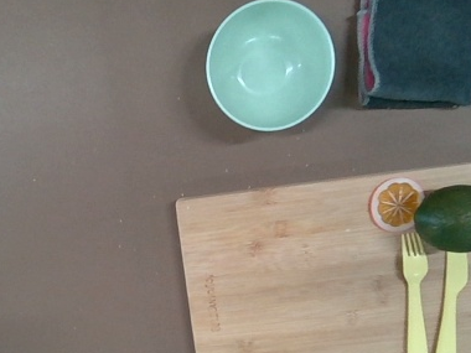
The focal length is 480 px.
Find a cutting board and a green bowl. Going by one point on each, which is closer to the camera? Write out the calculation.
Cutting board: at (296, 286), depth: about 53.0 cm
Green bowl: at (272, 51), depth: about 48.1 cm
Comparison: 48.1 < 53.0
Closer: green bowl
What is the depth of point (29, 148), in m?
0.530
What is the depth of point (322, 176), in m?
0.518
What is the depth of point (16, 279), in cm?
56.3
